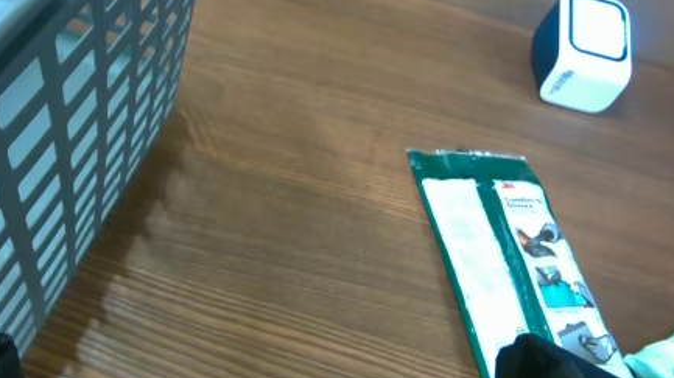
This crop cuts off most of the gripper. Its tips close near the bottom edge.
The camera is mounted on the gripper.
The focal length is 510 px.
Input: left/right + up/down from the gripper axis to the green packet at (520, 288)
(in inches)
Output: right 8.5, then down 7.8
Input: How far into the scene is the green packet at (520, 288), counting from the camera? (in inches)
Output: 16.8
